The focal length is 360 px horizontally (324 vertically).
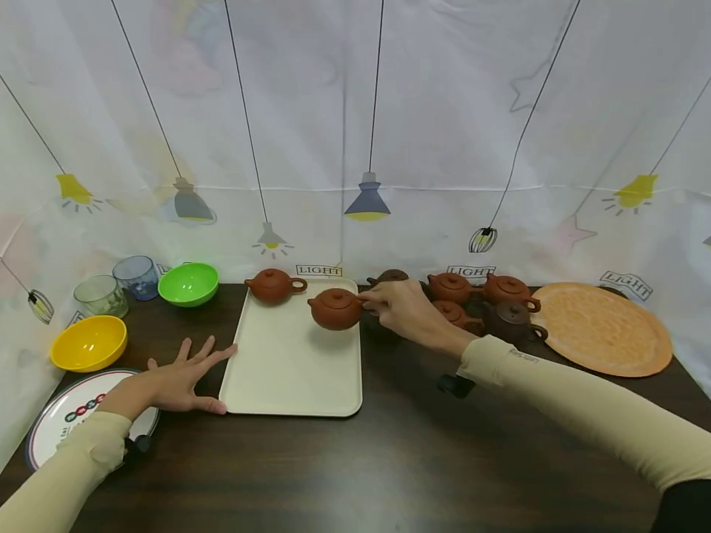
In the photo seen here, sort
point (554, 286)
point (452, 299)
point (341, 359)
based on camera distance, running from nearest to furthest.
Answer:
point (341, 359), point (452, 299), point (554, 286)

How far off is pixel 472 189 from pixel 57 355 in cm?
73.7

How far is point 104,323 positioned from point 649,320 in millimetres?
950

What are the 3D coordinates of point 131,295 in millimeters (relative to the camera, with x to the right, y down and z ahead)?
(-470, 68, 726)

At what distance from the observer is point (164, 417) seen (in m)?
0.532

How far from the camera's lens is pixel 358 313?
1.845 feet

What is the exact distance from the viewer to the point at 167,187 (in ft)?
1.922

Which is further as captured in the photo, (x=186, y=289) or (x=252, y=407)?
(x=186, y=289)

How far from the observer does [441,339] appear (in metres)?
0.449

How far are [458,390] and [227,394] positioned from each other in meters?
0.338

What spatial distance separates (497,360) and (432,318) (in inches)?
3.65

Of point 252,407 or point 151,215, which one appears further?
point 151,215

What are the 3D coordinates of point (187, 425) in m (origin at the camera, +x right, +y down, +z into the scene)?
(-0.250, 0.263, 0.523)

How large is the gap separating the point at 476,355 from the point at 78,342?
64.0 cm

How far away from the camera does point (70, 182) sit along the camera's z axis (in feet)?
1.852

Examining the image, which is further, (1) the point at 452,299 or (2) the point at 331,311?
(1) the point at 452,299

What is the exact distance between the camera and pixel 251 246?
679 mm

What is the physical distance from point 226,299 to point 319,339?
0.217 metres

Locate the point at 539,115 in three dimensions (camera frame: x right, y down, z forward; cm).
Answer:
(23.7, -21.7, 49.6)

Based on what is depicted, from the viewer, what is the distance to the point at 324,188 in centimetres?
56.9

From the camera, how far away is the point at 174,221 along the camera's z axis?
647 mm

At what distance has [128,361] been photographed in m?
0.605

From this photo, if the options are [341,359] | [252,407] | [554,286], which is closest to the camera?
[252,407]
